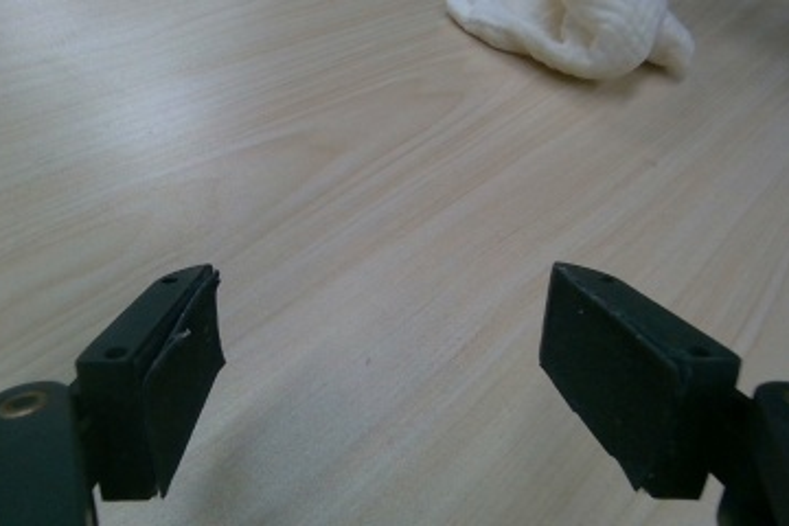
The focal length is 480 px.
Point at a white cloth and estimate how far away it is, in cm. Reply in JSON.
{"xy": [579, 33], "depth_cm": 24.9}
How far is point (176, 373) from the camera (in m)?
0.075
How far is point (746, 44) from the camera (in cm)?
30.8
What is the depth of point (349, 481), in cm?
12.7
